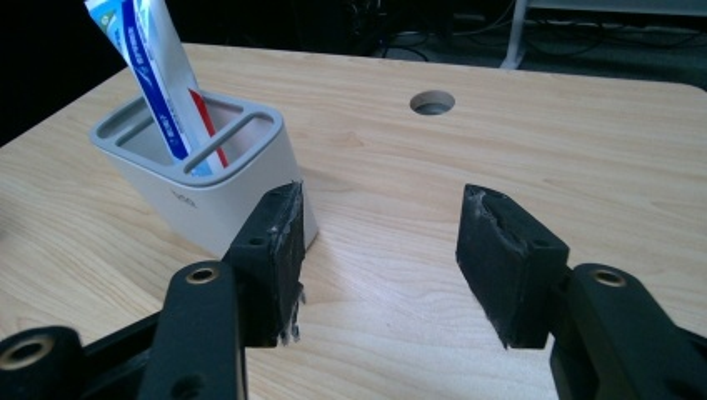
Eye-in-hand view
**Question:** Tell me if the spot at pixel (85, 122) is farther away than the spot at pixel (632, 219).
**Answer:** Yes.

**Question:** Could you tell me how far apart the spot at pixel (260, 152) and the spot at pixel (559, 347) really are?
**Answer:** 18.0 centimetres.

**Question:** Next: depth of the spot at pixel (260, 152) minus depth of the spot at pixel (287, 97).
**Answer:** -25.3 centimetres.

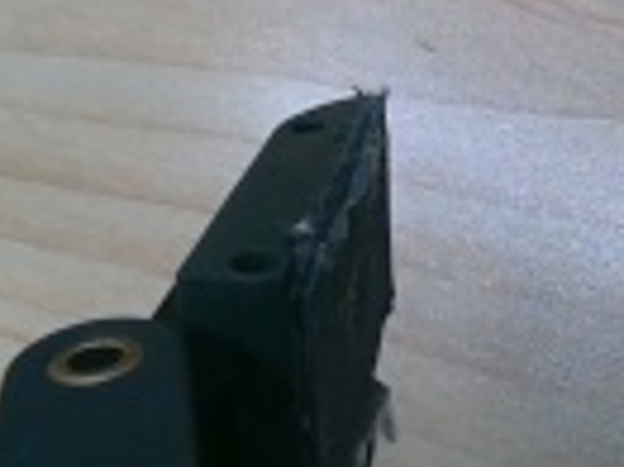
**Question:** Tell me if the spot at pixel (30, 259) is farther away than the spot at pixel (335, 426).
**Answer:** Yes.

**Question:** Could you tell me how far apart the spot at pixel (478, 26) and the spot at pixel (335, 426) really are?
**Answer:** 8.1 centimetres.

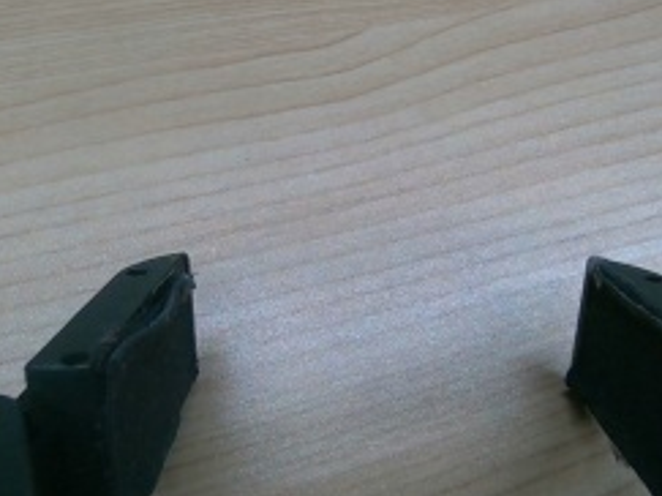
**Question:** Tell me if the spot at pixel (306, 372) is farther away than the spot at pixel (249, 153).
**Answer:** No.

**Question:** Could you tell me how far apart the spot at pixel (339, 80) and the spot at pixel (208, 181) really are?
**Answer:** 4.3 centimetres.

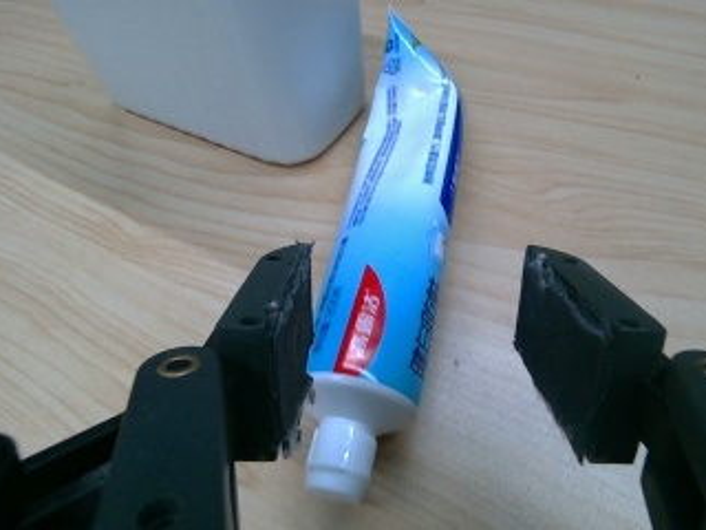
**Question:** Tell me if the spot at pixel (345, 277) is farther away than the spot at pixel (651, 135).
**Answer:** No.

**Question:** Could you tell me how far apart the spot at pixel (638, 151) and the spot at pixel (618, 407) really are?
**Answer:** 18.1 centimetres.

